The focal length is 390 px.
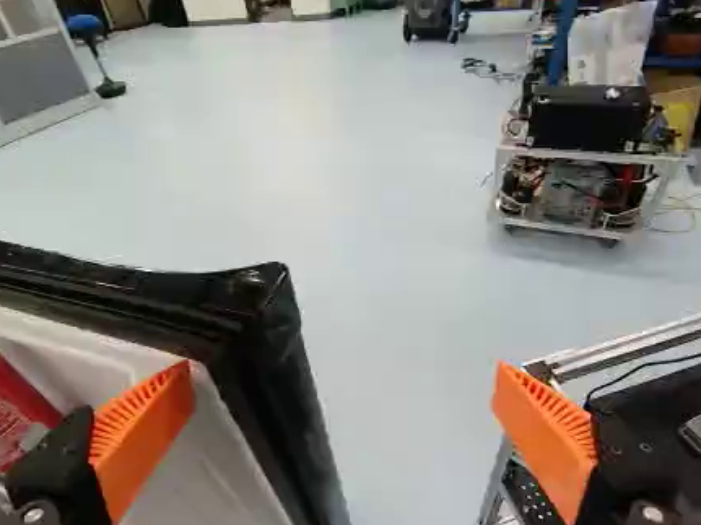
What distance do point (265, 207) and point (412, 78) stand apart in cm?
226.4

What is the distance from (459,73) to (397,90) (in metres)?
0.644

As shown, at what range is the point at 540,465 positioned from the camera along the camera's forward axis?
139 mm

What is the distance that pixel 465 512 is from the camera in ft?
2.513

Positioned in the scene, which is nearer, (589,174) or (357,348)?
(357,348)

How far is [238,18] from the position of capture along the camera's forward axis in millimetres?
6673

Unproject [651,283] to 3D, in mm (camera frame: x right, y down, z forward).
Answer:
(980, 71, 1257)

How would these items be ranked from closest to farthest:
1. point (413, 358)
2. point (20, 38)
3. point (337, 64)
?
point (413, 358) < point (20, 38) < point (337, 64)

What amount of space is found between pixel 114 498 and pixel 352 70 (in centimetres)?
421.9

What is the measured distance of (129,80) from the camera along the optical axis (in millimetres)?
4448

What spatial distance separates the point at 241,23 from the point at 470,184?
6.617 metres

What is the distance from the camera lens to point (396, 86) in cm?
331.7

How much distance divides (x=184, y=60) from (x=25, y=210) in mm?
3663

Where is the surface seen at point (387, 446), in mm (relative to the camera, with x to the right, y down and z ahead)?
(90, 437, 894)

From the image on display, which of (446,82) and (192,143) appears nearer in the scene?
(192,143)

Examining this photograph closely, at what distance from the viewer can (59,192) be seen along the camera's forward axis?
227.1cm

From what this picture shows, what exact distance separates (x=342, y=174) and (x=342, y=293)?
94.5cm

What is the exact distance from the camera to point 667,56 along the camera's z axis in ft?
6.047

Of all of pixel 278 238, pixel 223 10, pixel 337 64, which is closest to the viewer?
pixel 278 238

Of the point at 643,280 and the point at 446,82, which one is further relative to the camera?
the point at 446,82

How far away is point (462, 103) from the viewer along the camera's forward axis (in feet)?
9.348

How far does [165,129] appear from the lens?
2976 millimetres

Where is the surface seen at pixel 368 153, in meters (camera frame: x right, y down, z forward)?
(0.106, -0.626, 2.293)
